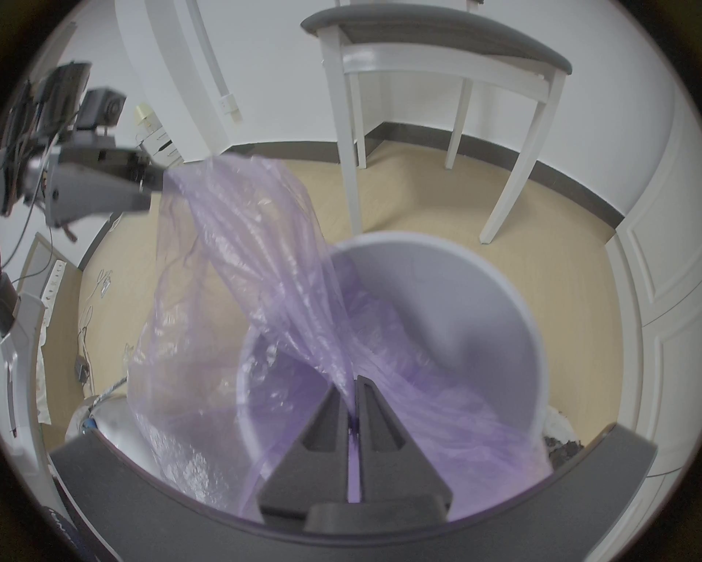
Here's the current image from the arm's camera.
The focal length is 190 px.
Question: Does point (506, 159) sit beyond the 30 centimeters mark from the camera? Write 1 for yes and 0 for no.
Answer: 1

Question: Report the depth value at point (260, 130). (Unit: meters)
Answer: Approximately 0.680 meters.

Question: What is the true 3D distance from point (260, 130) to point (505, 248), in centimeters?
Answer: Around 106.7 centimeters, point to point.

